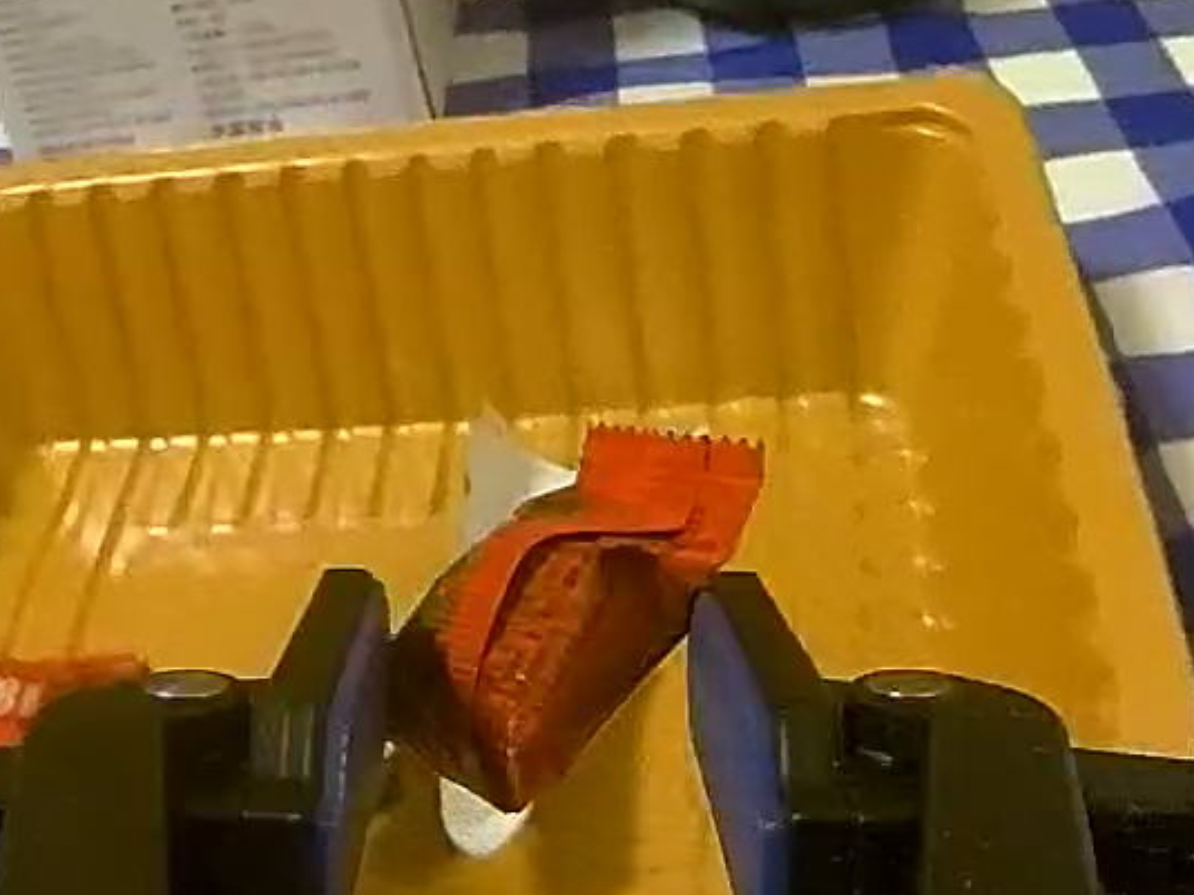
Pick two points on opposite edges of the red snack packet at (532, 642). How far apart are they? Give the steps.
True span ≈ 3.9 cm
Endpoints: (429, 763), (709, 436)
Span in the image = sqrt((709 - 429)^2 + (763 - 436)^2) = 430 px
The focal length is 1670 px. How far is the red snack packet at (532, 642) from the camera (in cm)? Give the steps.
Distance from the camera = focal length * true span / span in the image = 1670 * 3.9 / 430 = 15.1 cm
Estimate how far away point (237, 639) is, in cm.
34.0
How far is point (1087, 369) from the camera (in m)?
0.27
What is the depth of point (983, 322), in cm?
31.3
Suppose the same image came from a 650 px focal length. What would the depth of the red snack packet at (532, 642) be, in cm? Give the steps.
Distance from the camera = focal length * true span / span in the image = 650 * 3.9 / 430 = 5.9 cm
